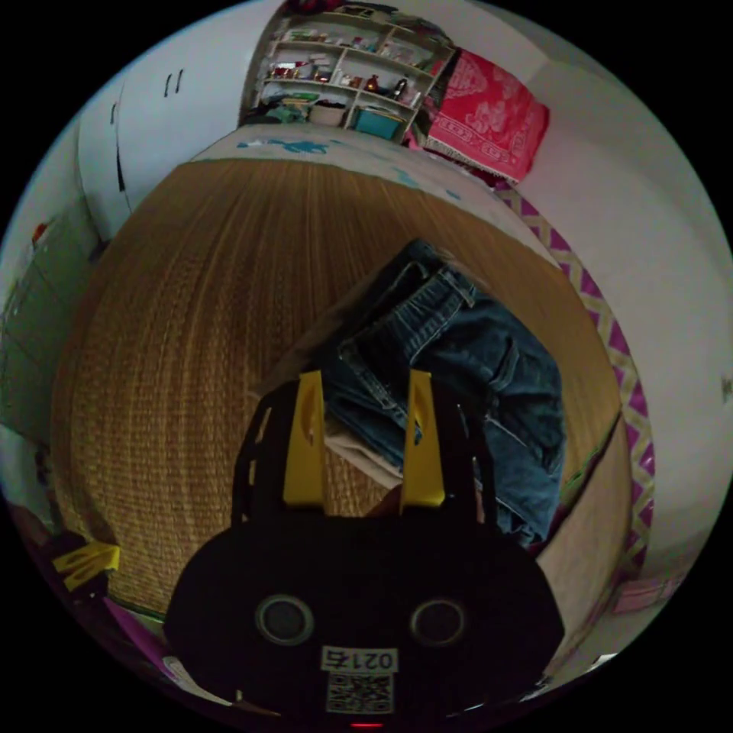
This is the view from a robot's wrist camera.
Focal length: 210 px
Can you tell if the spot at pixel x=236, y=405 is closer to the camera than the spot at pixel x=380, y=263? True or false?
True.
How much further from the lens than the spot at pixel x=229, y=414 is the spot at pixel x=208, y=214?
Just about 0.071 metres.
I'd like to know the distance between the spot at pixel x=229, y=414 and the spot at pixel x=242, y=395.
About 0.019 metres apart.
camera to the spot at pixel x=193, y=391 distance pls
That's 0.150 metres.
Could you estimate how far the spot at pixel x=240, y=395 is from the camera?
The depth is 0.163 metres.
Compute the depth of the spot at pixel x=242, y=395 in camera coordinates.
The spot at pixel x=242, y=395 sits about 0.163 metres away.
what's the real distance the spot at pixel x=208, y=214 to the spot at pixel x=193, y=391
About 0.284 metres, straight-line.
